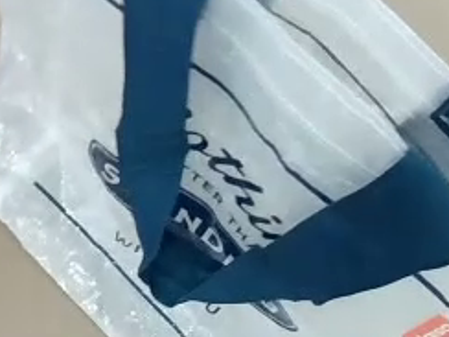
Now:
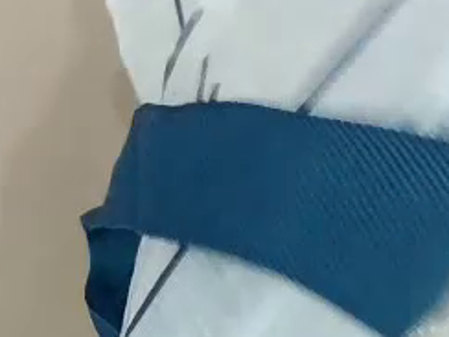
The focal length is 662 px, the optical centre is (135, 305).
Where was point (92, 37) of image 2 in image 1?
[12, 255]
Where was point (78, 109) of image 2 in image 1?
[16, 314]
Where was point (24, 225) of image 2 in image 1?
out of view
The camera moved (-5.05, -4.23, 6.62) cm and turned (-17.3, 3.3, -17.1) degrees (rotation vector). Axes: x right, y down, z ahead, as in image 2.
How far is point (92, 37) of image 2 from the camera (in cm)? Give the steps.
Same point in image 1: (12, 255)
Lens distortion: too large to triangulate
Estimated depth ≈ 33.1 cm
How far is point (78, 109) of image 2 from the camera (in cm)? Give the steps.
Same point in image 1: (16, 314)
Lens distortion: too large to triangulate
Estimated depth ≈ 33.6 cm
